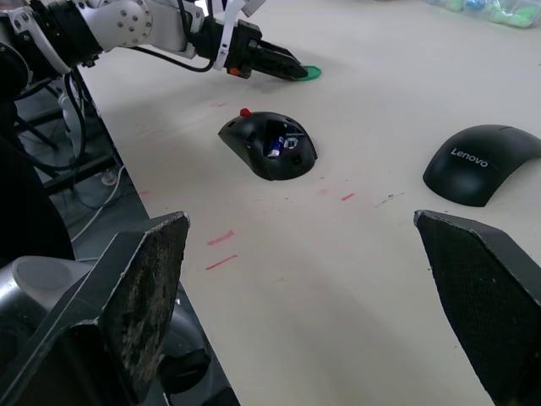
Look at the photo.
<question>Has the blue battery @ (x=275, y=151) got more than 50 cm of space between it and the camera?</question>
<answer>no</answer>
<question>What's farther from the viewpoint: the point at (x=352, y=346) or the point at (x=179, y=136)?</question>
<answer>the point at (x=179, y=136)</answer>
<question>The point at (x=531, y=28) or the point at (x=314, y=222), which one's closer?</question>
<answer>the point at (x=314, y=222)</answer>
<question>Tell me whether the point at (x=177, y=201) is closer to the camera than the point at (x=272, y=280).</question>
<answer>no</answer>
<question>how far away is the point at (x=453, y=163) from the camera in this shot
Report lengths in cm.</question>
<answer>23.6 cm</answer>
